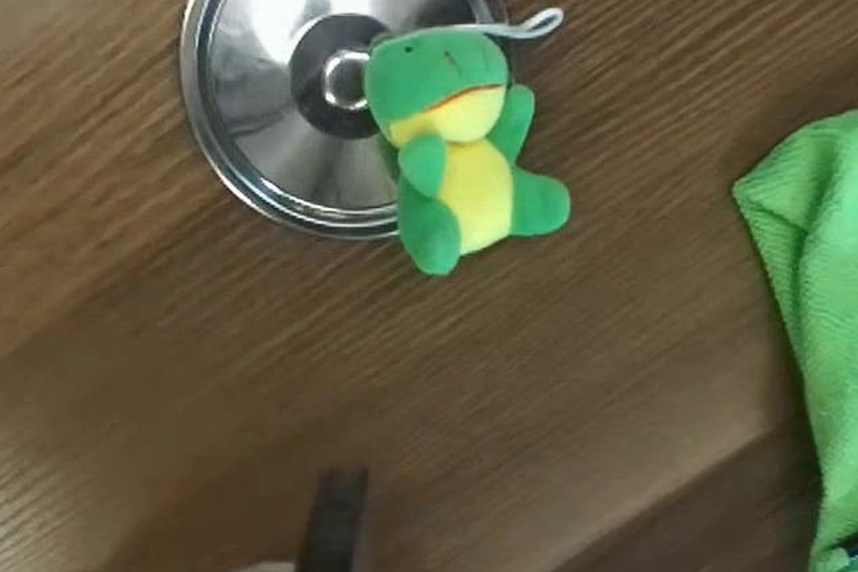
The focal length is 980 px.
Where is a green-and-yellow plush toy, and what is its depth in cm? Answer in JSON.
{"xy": [449, 106], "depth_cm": 25.6}
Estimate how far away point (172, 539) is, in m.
0.339
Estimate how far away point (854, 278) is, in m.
0.306
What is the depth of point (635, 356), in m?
0.325
